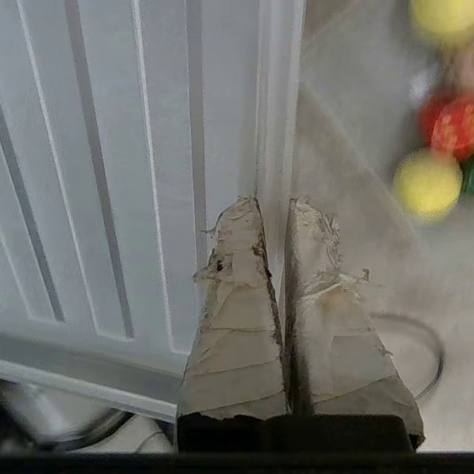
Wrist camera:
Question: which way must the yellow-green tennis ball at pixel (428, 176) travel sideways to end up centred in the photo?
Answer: left

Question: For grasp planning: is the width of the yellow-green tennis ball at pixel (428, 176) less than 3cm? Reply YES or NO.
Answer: NO

